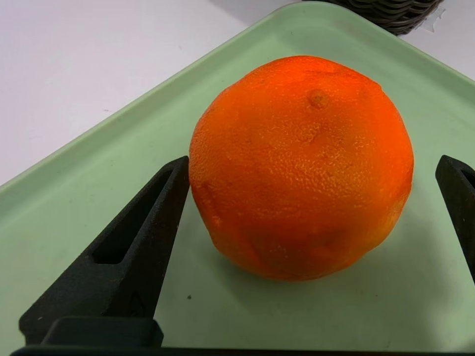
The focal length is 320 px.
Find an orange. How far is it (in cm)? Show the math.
Position in the image: (303, 168)
Opposite edges: (200, 213), (403, 122)
Size in the image = √((403 − 200)² + (213 − 122)²) = 222 px
Real size ≈ 6.3 cm
Distance from the camera = focal length × real size ÷ size in the image = 320 × 6.3 ÷ 222 = 9.1 cm
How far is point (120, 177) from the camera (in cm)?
15.4
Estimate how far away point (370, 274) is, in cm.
13.7
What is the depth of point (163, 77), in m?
0.189
